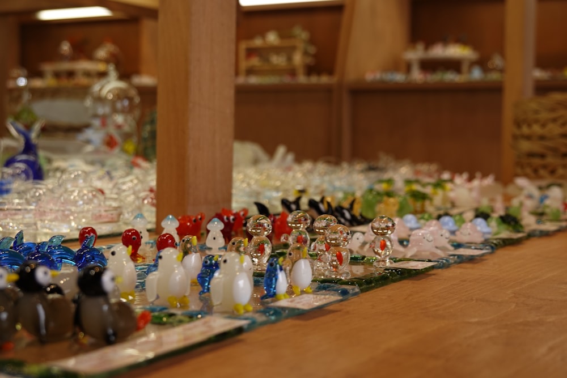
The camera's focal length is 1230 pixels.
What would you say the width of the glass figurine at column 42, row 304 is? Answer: 20 millimeters
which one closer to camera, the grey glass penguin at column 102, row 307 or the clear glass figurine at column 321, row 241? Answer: the grey glass penguin
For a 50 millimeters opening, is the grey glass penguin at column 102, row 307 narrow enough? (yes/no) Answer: yes
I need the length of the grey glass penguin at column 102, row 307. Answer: 33 millimeters
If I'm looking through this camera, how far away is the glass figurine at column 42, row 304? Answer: 500 millimeters
